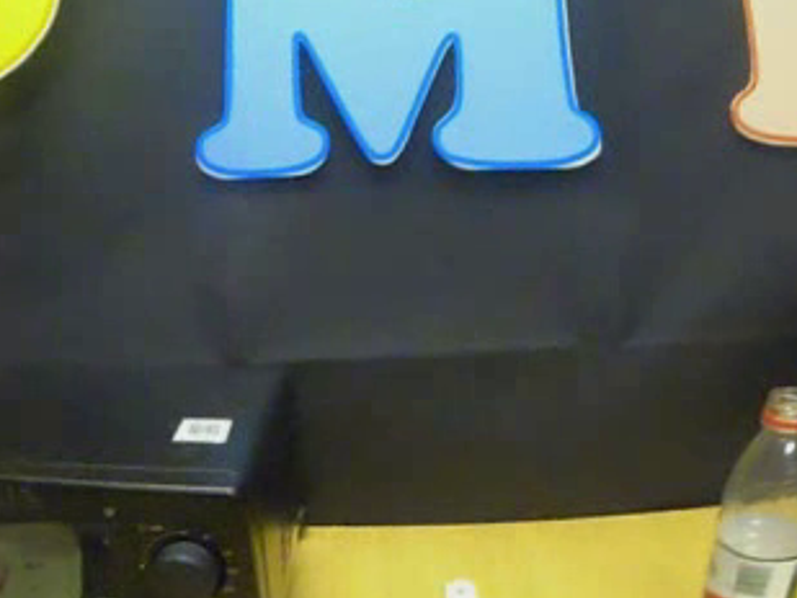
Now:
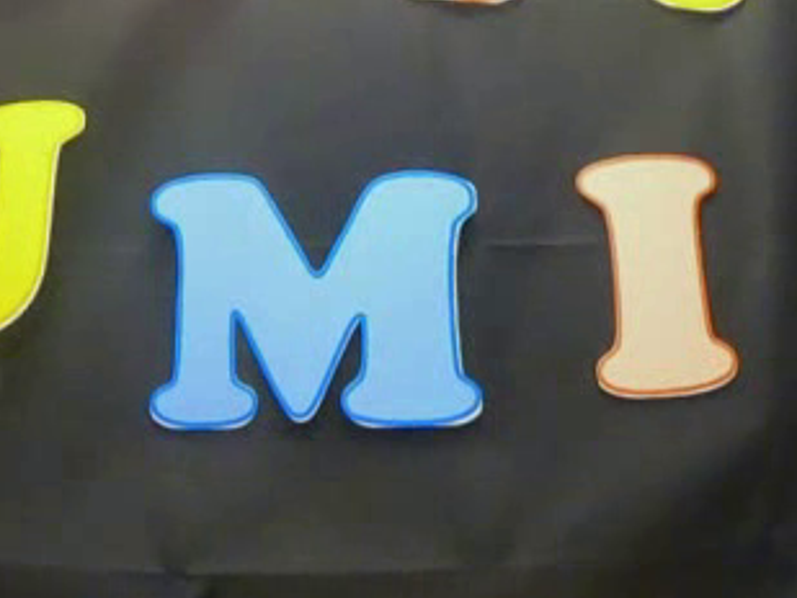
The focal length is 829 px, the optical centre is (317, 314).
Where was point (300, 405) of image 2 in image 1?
[382, 144]
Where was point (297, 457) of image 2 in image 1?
[380, 208]
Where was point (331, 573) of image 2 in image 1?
[429, 359]
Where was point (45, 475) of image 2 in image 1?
[68, 253]
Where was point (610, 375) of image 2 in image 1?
[746, 116]
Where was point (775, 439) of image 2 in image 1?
out of view
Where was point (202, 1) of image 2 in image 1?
out of view
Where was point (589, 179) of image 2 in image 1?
out of view
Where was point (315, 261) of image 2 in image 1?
out of view
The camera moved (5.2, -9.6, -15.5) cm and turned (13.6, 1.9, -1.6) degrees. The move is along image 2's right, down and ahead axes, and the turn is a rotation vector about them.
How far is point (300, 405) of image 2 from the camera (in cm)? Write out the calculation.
In image 1: (382, 144)
Lens distortion: too large to triangulate
Estimated depth ≈ 82.4 cm
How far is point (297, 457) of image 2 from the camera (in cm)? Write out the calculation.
In image 1: (380, 208)
Lens distortion: too large to triangulate
Estimated depth ≈ 82.0 cm
